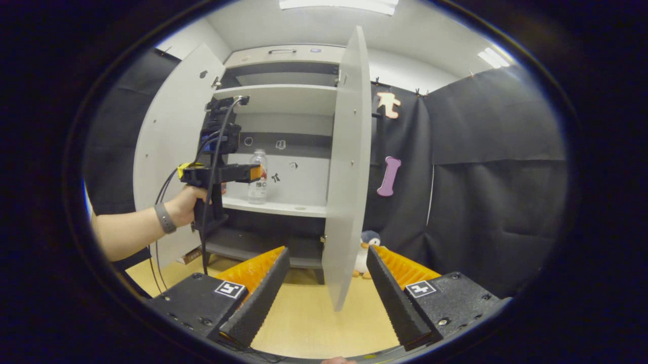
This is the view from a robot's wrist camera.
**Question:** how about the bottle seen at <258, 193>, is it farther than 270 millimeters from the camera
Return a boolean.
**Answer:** true

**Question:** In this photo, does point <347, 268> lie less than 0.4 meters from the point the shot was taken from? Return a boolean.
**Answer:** true

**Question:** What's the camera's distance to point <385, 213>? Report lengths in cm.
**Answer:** roughly 104.7 centimeters

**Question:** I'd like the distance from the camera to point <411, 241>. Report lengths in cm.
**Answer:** roughly 101.8 centimeters

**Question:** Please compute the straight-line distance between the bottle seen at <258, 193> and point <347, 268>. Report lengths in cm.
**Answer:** roughly 40.0 centimeters

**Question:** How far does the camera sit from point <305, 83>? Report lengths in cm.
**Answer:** roughly 58.6 centimeters

